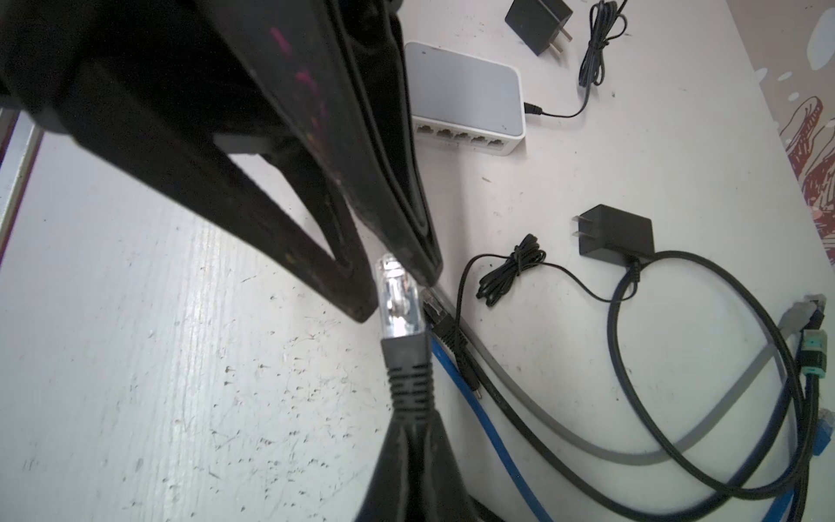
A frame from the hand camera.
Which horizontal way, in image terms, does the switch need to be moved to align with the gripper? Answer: left
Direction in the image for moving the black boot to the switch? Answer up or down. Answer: up
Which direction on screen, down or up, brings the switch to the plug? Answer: down
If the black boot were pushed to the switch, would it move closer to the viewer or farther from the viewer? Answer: farther
